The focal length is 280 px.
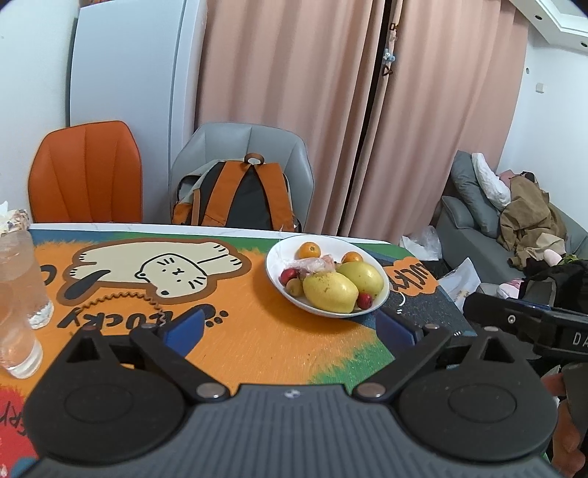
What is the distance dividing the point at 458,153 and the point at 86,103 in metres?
2.413

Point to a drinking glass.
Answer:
[18, 294]

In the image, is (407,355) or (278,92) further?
(278,92)

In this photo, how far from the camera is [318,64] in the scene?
1277 millimetres

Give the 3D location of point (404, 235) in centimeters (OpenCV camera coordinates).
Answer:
(90.8, -7.2, 206.1)

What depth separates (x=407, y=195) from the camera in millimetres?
1833

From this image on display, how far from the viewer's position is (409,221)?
1.987 meters

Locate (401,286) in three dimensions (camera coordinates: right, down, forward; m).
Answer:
(0.212, 0.080, 0.492)

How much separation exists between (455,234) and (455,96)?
100.2cm

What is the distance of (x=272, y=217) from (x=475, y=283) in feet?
4.499

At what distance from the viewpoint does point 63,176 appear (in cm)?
73.0

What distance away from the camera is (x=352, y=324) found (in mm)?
392

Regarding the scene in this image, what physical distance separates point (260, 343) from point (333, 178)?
1449mm

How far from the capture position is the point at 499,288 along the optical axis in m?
0.937

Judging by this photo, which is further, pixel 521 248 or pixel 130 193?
pixel 521 248

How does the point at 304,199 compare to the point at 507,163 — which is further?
the point at 507,163

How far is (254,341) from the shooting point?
33.7cm

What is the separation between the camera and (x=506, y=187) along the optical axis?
161.1cm
